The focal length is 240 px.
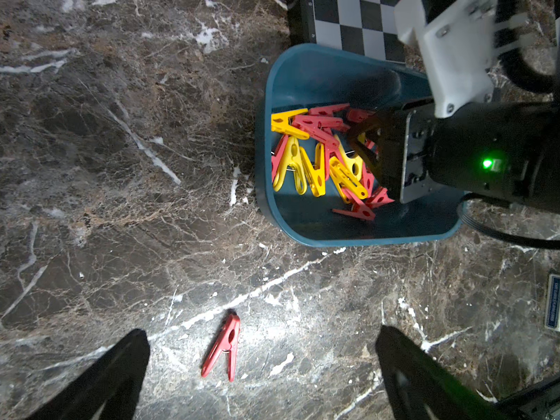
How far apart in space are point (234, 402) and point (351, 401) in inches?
5.78

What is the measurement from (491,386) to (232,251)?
466 mm

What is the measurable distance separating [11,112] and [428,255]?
1.572 ft

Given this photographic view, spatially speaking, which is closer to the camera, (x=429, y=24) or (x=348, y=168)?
(x=429, y=24)

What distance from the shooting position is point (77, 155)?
0.604ft

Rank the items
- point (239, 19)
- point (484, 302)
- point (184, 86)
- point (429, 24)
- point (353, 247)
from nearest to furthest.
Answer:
point (429, 24) → point (184, 86) → point (239, 19) → point (353, 247) → point (484, 302)

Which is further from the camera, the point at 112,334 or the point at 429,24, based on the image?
the point at 112,334

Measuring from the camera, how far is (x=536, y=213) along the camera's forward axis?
1.552ft

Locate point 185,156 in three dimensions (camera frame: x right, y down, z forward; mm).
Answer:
(-92, -48, 221)

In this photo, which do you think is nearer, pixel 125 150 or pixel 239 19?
pixel 125 150

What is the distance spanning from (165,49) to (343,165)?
21.5 centimetres

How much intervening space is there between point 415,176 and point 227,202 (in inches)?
6.51

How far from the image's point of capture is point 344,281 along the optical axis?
0.294 m

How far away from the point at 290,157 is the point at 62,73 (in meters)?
0.213

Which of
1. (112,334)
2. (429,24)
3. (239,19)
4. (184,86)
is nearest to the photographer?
(429,24)

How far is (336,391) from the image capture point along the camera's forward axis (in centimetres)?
28.7

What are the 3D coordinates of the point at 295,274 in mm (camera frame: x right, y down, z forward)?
(16, 67, 268)

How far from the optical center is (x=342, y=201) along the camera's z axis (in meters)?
0.291

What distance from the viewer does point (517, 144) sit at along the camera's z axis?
14.2 cm

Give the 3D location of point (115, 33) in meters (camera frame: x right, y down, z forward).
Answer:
(-0.149, -0.150, 0.197)

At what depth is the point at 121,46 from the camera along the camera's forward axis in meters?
0.199

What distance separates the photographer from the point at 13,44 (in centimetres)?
16.7

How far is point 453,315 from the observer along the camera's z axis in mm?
374
